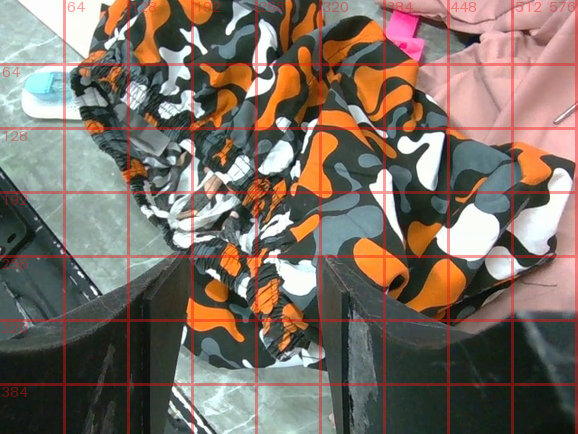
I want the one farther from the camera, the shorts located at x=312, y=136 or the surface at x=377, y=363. The shorts located at x=312, y=136
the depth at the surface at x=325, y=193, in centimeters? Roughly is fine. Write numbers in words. Twenty-three centimetres
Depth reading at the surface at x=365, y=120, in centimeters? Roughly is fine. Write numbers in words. Thirty centimetres
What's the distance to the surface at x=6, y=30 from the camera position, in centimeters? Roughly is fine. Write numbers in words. Forty-seven centimetres
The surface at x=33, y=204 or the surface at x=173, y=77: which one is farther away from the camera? The surface at x=33, y=204
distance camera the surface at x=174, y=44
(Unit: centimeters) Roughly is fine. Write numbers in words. Thirty-one centimetres
